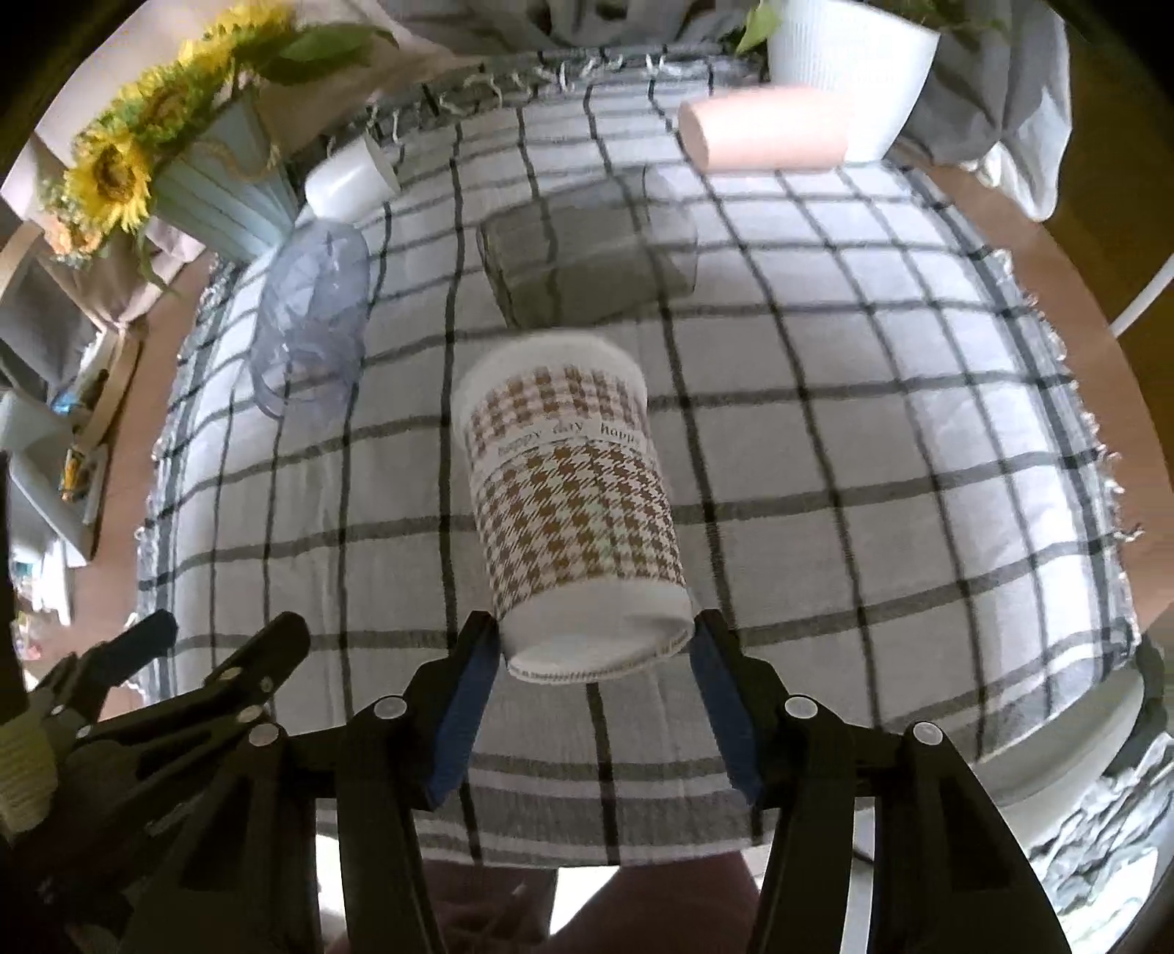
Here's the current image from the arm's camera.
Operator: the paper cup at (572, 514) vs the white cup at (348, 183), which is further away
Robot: The white cup.
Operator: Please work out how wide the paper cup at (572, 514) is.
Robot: 0.053m.
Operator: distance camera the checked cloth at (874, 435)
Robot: 0.186m.
